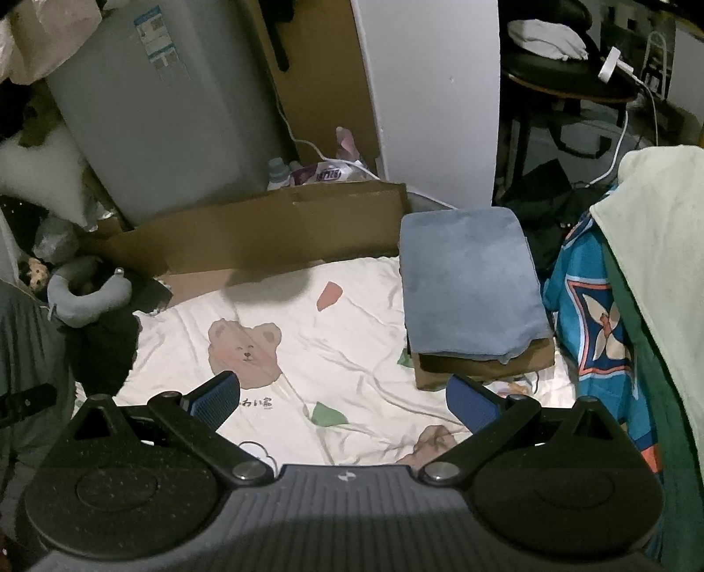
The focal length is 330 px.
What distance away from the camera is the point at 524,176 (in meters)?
0.742

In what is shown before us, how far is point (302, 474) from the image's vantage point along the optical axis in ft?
0.191

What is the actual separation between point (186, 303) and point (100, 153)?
1.636 ft

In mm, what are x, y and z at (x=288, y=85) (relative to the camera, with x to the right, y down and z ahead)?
(-172, -578, 743)

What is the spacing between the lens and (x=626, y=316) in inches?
12.36

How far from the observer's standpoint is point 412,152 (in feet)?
1.970

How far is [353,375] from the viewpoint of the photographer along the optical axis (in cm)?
64.1

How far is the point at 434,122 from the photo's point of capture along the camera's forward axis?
54.2 cm

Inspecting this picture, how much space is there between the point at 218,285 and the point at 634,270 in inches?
37.16

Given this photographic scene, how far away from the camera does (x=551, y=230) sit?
65.2cm

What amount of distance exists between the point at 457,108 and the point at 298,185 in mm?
401

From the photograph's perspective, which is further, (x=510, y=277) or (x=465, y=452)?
(x=510, y=277)

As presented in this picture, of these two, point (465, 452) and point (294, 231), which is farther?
point (294, 231)

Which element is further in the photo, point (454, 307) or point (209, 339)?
point (209, 339)

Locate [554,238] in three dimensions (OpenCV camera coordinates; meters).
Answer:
(0.461, -0.137, 0.642)

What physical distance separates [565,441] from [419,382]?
0.537m

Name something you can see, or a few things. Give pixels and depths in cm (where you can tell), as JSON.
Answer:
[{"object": "tall grey appliance", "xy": [176, 110], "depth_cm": 56.9}, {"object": "printed pouch", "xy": [326, 174], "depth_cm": 71.5}, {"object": "blue patterned cloth", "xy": [594, 317], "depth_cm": 41.3}, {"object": "pale towel", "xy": [660, 247]}, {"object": "bottle", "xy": [278, 173], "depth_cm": 76.6}]

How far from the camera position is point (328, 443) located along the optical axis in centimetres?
57.5
